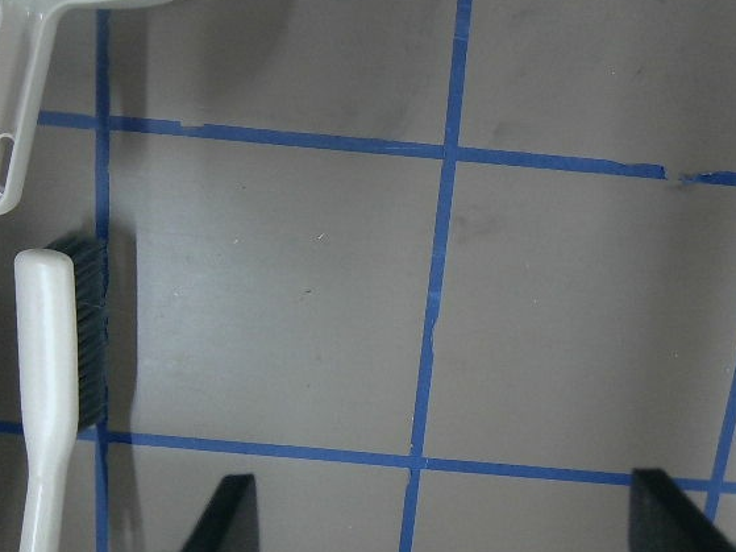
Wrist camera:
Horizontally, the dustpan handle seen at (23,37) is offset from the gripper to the left.
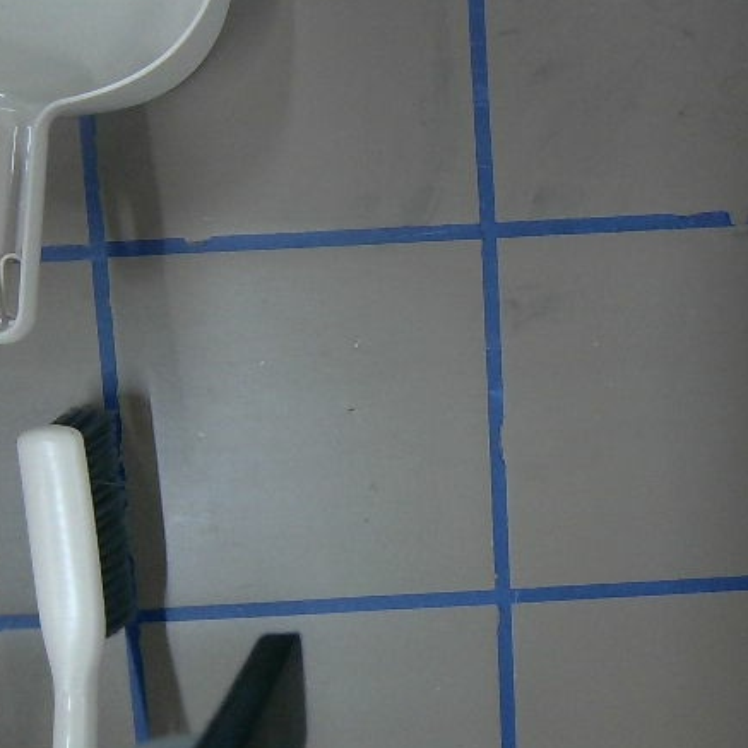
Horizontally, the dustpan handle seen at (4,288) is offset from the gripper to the left.
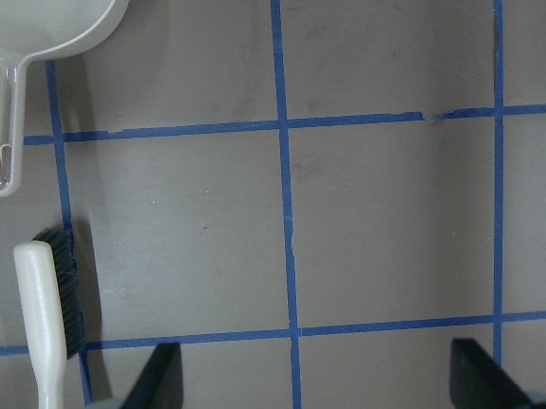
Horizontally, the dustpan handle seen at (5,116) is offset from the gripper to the left.
